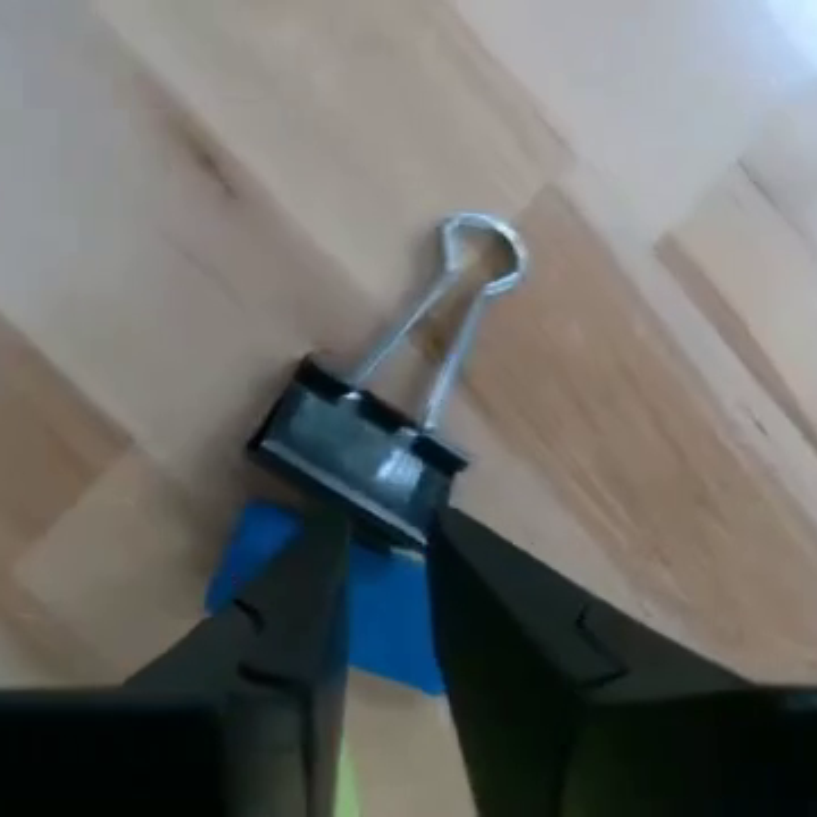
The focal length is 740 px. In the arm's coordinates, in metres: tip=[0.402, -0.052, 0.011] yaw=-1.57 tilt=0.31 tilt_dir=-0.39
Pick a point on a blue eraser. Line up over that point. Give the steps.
Blue eraser: pixel (393, 622)
Spot straight below the gripper: (381, 516)
Offset right in the image ≈ 0.002 m
Offset up in the image ≈ -0.018 m
Image right, in the arm's axes = (cos(yaw), sin(yaw)) = (cos(-1.57), sin(-1.57)) = (0.001, -1.000)
Image up, in the arm's axes = (-sin(yaw), cos(yaw)) = (1.000, 0.001)
Move = offset right × image right + offset up × image up = 0.002 × (0.001, -1.000) + (-0.018) × (1.000, 0.001) = (-0.018, -0.002) m
Goal = tip + move = (0.402, -0.052) + (-0.018, -0.002) = (0.384, -0.054) m
Length of the move = √((-0.018)² + (-0.002)²) = 0.018 m
Lined up before moving (within 0.02 m)? 0.018 < 0.02, so yes
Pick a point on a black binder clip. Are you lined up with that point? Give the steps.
Black binder clip: pixel (359, 445)
Spot straight below the gripper: (381, 516)
Offset right in the image ≈ -0.003 m
Offset up in the image ≈ 0.011 m
Image right, in the arm's axes = (cos(yaw), sin(yaw)) = (cos(-1.57), sin(-1.57)) = (0.001, -1.000)
Image up, in the arm's axes = (-sin(yaw), cos(yaw)) = (1.000, 0.001)
Move = offset right × image right + offset up × image up = -0.003 × (0.001, -1.000) + 0.011 × (1.000, 0.001) = (0.011, 0.003) m
Goal = tip + move = (0.402, -0.052) + (0.011, 0.003) = (0.413, -0.049) m
Length of the move = √(0.011² + 0.003²) = 0.011 m
Lined up (within 0.02 m)? 0.011 < 0.02, so yes
